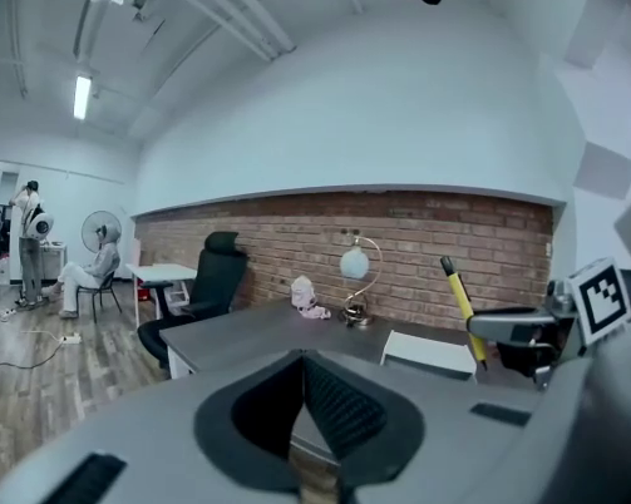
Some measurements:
A string stretched from the white box near (430, 350) to the knife near (462, 301) would measure 36.3 centimetres.
A string stretched from the spot at (201, 174) to the spot at (142, 173) would measure 244.2 centimetres.
A string stretched from the spot at (397, 220) to the spot at (220, 174) would measure 138.0 centimetres.
A string stretched from the spot at (321, 262) to the spot at (413, 257) would measure 50.9 centimetres.
From the lens, the knife near (462, 301) is about 20.4 centimetres away.
From the lens, the white box near (430, 350) is about 45.7 centimetres away.
The spot at (220, 174) appears at a camera distance of 140.4 centimetres.
